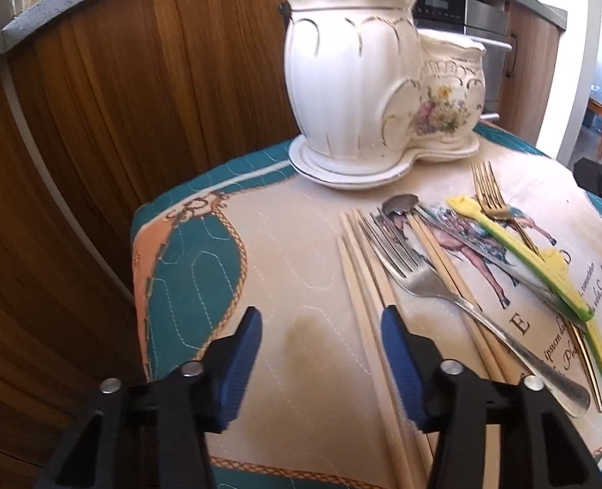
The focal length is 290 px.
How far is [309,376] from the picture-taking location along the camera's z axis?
0.413 ft

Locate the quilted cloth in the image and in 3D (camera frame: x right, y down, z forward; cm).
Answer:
[276,241], at (-1.6, -0.2, 18.7)

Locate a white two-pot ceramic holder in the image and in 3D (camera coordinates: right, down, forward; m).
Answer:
(351, 78), at (0.027, -0.093, 0.140)

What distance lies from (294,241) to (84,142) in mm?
399

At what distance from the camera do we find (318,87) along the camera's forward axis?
15.2cm

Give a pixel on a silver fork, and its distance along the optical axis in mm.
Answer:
(416, 274), 160 mm

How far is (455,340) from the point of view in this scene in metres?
0.128

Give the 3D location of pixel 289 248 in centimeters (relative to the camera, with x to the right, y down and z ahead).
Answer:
(-0.7, 0.2, 18.3)

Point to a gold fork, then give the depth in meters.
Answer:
[486, 190], 0.204 meters

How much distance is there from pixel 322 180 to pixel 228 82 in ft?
0.992

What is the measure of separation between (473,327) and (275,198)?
0.532 feet

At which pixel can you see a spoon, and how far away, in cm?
(400,204), 19.8 cm

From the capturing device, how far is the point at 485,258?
0.524ft

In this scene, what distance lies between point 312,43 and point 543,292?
0.684 feet

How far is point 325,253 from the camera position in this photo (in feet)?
0.585

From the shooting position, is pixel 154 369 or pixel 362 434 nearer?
pixel 362 434

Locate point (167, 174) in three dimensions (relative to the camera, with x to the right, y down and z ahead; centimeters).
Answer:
(-22.8, -11.7, 44.0)

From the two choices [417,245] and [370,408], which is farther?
[417,245]

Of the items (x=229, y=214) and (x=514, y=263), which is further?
(x=229, y=214)

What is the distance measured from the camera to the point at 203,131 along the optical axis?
0.419 metres

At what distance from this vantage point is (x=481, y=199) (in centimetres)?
19.9

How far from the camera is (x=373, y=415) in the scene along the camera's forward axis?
0.109 m
